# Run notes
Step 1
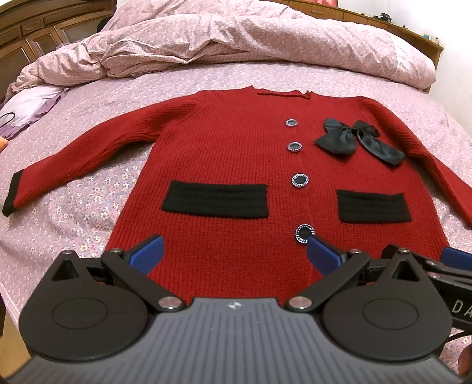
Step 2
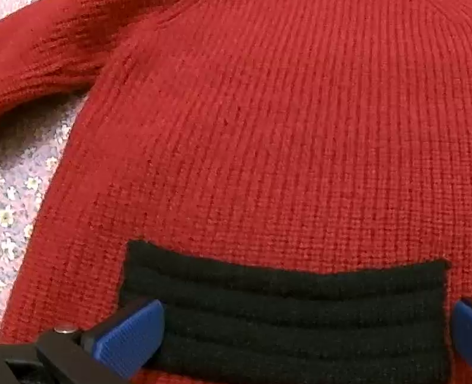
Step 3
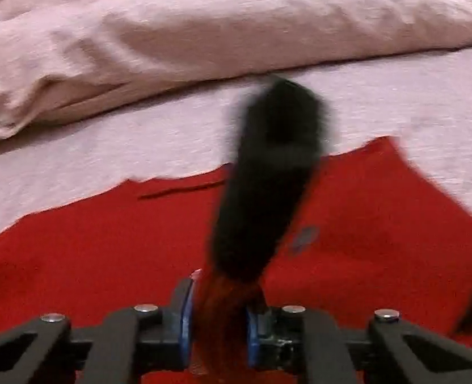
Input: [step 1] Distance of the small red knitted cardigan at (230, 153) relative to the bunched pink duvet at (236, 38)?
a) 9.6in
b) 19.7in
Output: b)
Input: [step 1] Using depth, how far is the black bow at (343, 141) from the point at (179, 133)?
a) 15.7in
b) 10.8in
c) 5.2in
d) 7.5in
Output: b)
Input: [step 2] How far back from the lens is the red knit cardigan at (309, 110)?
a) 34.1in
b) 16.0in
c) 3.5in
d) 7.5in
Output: d)
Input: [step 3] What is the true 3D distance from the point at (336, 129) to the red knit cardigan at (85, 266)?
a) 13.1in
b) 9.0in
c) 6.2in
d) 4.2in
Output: a)
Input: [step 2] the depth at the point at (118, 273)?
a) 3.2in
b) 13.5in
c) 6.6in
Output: c)
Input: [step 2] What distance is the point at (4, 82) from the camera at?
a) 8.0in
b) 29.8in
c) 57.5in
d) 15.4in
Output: a)
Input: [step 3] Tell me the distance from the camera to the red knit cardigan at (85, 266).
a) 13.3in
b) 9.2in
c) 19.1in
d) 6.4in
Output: a)
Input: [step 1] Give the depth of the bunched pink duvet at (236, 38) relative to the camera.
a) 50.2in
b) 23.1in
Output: b)
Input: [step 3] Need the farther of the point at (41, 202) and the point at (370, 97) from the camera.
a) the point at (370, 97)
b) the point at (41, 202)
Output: a)
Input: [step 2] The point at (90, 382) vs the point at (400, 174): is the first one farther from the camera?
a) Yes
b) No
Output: b)
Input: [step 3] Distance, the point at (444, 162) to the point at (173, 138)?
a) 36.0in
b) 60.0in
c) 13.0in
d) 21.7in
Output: c)
